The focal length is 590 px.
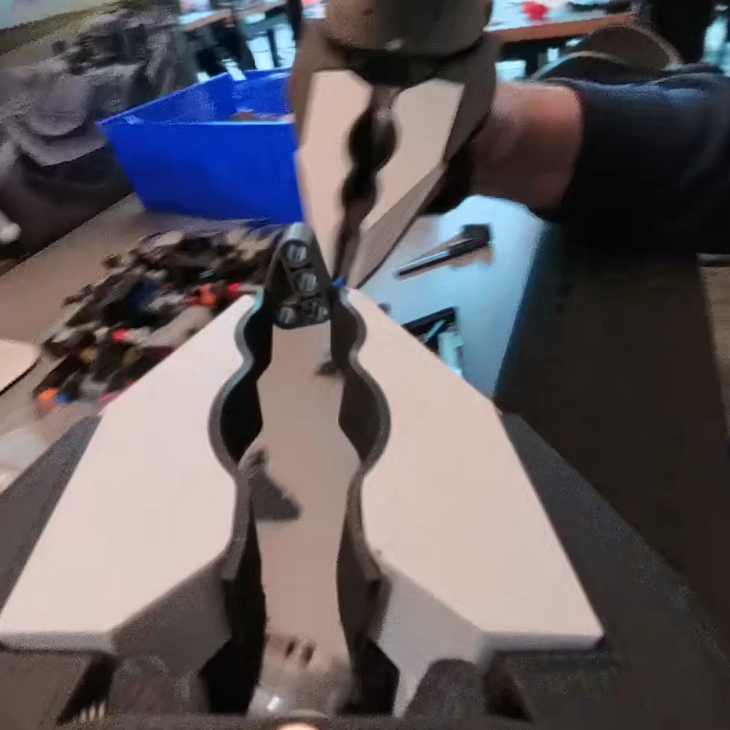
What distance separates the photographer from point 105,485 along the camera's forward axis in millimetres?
78

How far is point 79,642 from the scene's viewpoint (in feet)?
0.196

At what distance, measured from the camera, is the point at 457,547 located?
0.074 meters

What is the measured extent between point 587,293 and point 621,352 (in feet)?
0.187

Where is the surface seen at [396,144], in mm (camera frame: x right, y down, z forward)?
(12, -91, 244)

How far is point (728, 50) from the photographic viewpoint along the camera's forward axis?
8.483 feet

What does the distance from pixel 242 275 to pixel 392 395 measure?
1.158 ft

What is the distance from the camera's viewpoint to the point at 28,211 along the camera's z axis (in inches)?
23.05

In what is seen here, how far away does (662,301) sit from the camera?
1.148ft

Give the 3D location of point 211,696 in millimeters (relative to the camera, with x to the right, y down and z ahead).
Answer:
(-55, 117, 204)

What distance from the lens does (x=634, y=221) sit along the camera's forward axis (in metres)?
0.399

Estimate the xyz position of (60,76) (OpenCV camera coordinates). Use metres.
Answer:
(-0.333, -0.314, 0.599)

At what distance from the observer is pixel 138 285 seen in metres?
0.360

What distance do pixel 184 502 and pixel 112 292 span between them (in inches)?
12.24

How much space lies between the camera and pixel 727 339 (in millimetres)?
1517

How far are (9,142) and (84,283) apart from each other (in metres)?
0.182
